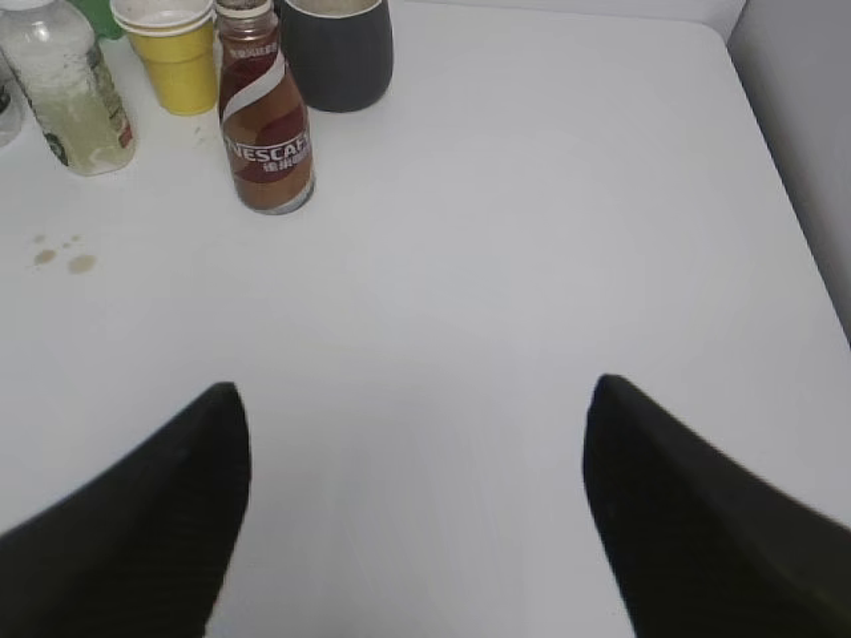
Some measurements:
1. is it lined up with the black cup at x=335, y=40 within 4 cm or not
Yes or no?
No.
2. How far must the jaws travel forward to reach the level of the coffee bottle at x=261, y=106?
Roughly 30 cm ahead of the tips.
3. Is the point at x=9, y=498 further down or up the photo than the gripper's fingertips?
In the photo, the point at x=9, y=498 appears further down.
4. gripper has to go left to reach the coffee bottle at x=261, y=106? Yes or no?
Yes.
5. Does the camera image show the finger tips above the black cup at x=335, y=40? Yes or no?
No.
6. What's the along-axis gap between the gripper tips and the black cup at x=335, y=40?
The black cup at x=335, y=40 is 41 cm ahead.
